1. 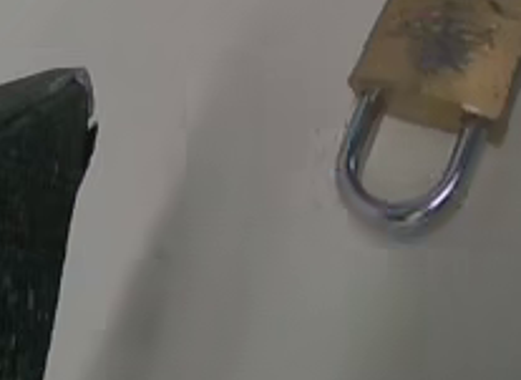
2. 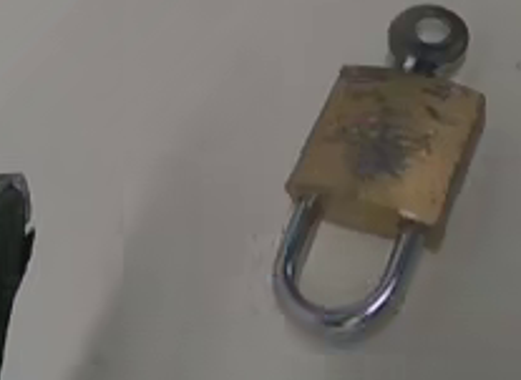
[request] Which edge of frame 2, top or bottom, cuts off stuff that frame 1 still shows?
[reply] bottom
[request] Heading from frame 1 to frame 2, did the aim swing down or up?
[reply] up
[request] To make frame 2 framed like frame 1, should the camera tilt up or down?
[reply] down
